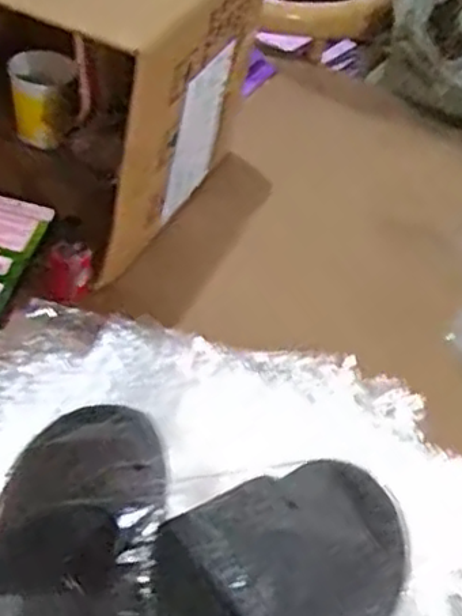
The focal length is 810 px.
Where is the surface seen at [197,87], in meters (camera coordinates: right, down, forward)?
(-0.030, -0.194, 0.706)

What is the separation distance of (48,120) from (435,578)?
21.96 inches

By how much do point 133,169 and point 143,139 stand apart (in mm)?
27

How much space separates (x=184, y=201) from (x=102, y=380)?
280 mm

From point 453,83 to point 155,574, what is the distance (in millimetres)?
818

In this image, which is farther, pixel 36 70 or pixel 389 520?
pixel 36 70

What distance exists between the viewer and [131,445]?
507mm

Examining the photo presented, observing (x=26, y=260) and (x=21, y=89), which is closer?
(x=26, y=260)

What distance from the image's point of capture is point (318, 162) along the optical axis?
1.08 metres

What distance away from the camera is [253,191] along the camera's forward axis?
0.87m

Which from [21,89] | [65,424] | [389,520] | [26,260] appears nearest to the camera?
[389,520]

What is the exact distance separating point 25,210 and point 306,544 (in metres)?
0.42

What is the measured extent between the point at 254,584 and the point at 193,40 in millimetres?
415

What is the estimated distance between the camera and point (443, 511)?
0.59 m

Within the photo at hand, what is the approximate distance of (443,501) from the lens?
0.60 m

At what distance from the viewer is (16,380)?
61.2 cm

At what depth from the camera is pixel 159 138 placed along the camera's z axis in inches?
25.65

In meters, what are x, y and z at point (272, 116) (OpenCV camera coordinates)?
(0.053, -0.249, 1.046)

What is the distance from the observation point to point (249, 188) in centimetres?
86.4

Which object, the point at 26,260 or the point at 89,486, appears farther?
the point at 26,260

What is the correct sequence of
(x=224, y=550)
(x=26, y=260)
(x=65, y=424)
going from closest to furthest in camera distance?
(x=224, y=550), (x=65, y=424), (x=26, y=260)

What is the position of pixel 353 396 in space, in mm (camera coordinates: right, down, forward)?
(97, 70, 656)

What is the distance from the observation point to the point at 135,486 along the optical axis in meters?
0.46
